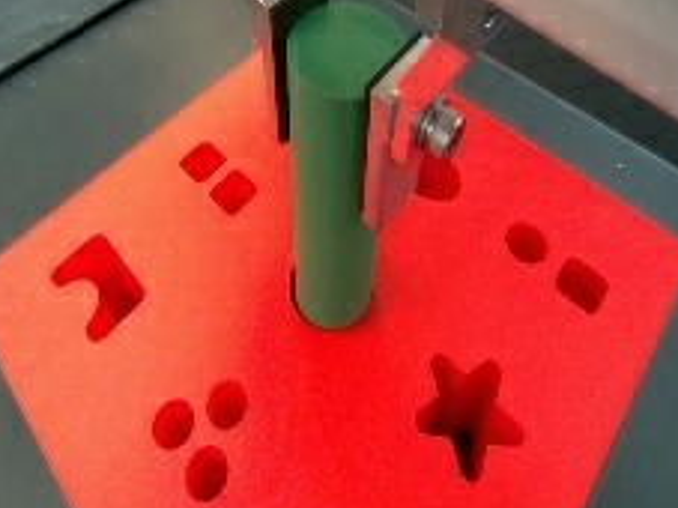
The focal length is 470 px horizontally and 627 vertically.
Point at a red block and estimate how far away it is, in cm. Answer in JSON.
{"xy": [225, 458], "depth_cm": 16.4}
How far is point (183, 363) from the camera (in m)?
0.181
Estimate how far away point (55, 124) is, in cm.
32.9
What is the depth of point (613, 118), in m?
0.304
